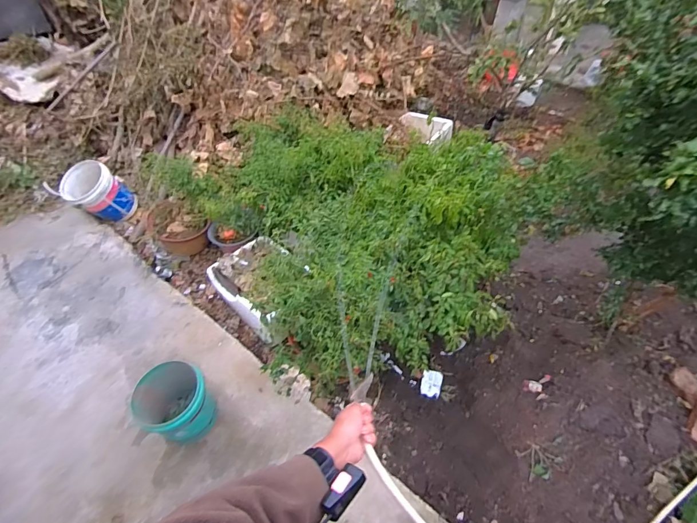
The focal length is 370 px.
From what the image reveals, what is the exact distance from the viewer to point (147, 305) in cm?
202.3

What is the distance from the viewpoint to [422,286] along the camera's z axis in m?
1.702

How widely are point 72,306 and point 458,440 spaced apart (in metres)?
2.076

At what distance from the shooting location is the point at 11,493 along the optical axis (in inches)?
57.30

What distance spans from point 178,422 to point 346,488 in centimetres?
113.3

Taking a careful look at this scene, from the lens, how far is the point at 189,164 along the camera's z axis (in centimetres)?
214.6

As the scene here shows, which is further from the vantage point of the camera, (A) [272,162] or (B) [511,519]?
(A) [272,162]

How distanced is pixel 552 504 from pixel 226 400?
1372 mm

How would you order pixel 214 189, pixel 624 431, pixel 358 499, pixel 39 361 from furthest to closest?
pixel 214 189 > pixel 39 361 > pixel 624 431 > pixel 358 499

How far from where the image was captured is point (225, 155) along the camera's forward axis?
8.326 ft

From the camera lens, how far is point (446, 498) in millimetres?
1504

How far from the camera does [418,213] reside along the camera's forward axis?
5.353ft

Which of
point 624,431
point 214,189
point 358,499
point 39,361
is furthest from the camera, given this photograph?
point 214,189

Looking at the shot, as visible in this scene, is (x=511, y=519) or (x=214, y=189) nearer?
(x=511, y=519)

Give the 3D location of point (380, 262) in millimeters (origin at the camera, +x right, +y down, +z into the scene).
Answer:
(142, 4, 1670)

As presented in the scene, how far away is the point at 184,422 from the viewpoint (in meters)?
1.411

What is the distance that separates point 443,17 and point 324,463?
223.6 cm

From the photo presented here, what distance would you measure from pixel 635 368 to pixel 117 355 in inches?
97.77

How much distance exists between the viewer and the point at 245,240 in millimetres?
2263

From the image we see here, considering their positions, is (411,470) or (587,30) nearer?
(411,470)

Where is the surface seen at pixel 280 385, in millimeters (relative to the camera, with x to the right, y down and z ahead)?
(-296, 543, 1634)

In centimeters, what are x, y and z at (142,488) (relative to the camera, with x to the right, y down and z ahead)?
(-78.4, 86.4, 142.8)

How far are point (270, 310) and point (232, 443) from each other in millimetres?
551
